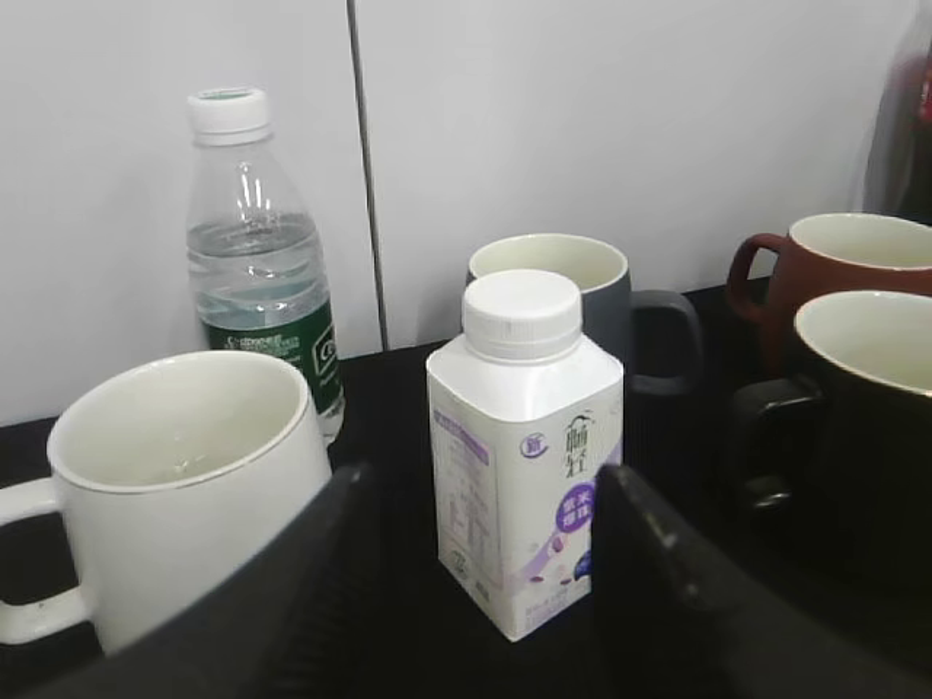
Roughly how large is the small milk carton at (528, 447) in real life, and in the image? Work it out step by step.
Actual size ≈ 12.3 cm
Opposite edges: (520, 269), (537, 626)
Apparent size = √((537 - 520)² + (626 - 269)²) = 357 px
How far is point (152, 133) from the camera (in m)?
0.349
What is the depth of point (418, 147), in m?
0.392
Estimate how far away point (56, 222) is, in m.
0.355
